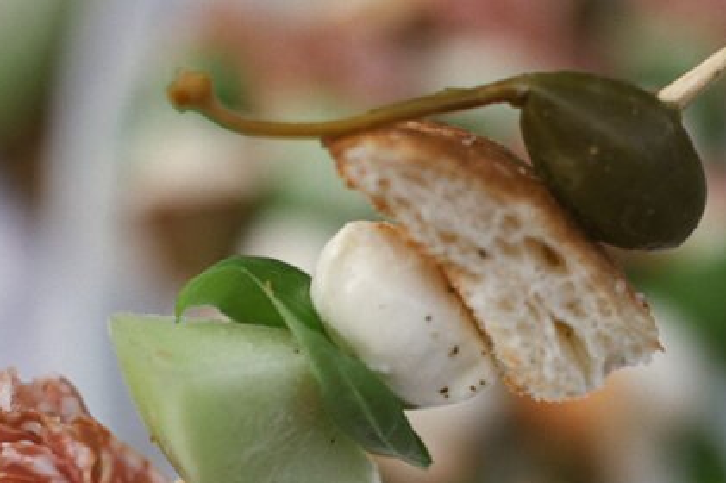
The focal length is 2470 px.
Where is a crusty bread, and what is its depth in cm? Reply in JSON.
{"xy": [507, 252], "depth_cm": 29.0}
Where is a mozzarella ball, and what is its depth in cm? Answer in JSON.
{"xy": [399, 314], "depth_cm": 30.2}
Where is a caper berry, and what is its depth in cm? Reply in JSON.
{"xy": [559, 135], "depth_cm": 28.2}
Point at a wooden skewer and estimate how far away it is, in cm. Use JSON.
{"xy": [711, 68], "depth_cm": 27.9}
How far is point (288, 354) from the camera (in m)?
0.31
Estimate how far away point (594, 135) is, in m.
0.28
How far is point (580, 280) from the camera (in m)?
0.29
